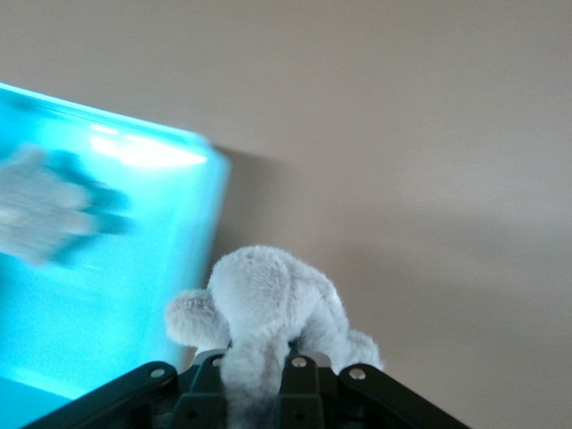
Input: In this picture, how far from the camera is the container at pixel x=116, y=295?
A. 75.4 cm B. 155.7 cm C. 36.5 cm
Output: C.
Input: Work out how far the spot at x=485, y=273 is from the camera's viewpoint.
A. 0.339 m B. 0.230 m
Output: A.
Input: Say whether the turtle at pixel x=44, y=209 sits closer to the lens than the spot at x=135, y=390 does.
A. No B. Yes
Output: A.
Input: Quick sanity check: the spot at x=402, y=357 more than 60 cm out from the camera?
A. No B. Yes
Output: A.
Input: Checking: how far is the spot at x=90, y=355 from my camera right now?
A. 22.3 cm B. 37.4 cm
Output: B.
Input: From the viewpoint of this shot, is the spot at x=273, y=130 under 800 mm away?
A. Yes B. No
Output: A.
